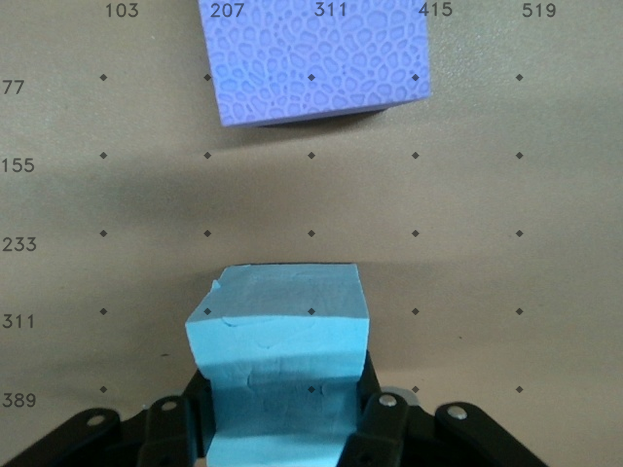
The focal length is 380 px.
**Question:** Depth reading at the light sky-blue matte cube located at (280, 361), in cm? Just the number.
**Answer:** 12.6

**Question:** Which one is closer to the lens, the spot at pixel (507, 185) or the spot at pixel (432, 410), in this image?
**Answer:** spot at pixel (507, 185)

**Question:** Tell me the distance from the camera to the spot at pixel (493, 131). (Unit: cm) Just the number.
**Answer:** 15.7

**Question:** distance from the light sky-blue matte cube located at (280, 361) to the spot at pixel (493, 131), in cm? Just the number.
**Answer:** 12.6

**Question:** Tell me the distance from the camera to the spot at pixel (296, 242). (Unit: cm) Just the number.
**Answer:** 16.9

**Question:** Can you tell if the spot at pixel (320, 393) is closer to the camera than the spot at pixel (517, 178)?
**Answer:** Yes

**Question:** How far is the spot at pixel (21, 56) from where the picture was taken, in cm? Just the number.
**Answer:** 14.6

